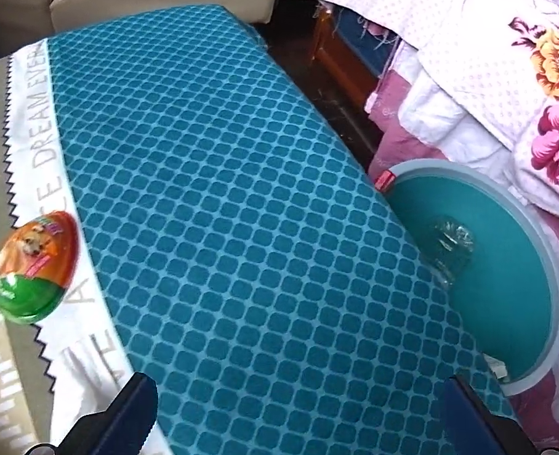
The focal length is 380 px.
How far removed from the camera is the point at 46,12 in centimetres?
71.8

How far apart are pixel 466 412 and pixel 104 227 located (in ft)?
0.661

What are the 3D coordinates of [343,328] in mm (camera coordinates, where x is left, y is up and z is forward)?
(-34, -53, 193)

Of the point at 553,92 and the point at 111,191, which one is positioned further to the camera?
the point at 553,92

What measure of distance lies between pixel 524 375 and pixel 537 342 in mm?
56

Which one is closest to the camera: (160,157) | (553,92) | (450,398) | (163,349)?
(450,398)

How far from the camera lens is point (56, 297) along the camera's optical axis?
17.6cm

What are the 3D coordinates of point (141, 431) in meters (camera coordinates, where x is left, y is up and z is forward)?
(0.039, -0.055, 0.088)

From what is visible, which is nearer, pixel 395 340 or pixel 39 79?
pixel 395 340

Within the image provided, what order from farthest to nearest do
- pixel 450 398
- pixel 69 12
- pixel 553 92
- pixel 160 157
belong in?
pixel 69 12 → pixel 553 92 → pixel 160 157 → pixel 450 398

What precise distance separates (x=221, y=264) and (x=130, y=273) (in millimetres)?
50

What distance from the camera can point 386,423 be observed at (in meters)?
0.167

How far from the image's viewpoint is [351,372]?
0.180 m

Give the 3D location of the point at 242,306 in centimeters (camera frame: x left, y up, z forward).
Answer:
(1.9, -4.0, 19.2)

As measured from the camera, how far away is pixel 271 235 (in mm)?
218

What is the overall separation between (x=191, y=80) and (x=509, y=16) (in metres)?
0.435

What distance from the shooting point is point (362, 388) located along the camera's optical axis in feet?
0.577

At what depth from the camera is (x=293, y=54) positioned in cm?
122.4

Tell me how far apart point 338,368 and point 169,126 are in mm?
194

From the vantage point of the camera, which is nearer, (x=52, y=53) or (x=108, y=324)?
(x=108, y=324)

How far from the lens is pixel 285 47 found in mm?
1244

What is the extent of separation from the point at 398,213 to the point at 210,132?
224 millimetres

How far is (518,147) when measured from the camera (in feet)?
1.272
